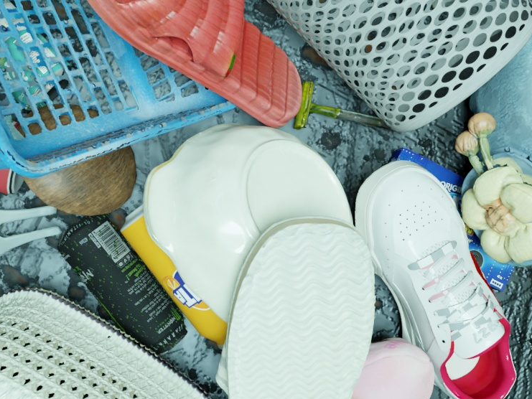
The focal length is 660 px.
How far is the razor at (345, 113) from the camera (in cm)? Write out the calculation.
Edge pixels: (293, 126), (387, 125)
Real span parallel to the image plane: about 8.7 cm
Span in the image = sqrt((387 - 293)^2 + (126 - 125)^2) = 94 px
Depth = focal length * real span / span in the image = 660 * 8.7 / 94 = 61.1 cm
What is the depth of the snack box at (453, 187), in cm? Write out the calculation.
Edge pixels: (400, 147), (507, 283)
Real span parallel to the image plane: about 16.3 cm
Span in the image = sqrt((507 - 400)^2 + (283 - 147)^2) = 173 px
Depth = focal length * real span / span in the image = 660 * 16.3 / 173 = 62.2 cm
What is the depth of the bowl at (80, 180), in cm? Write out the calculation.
Edge pixels: (29, 188), (134, 156)
Real span parallel to the image plane: about 9.3 cm
Span in the image = sqrt((134 - 29)^2 + (188 - 156)^2) = 110 px
Depth = focal length * real span / span in the image = 660 * 9.3 / 110 = 55.8 cm
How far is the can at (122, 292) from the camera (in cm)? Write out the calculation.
Edge pixels: (74, 222), (171, 348)
Real span parallel to the image plane: about 14.0 cm
Span in the image = sqrt((171 - 74)^2 + (348 - 222)^2) = 159 px
Depth = focal length * real span / span in the image = 660 * 14.0 / 159 = 58.1 cm
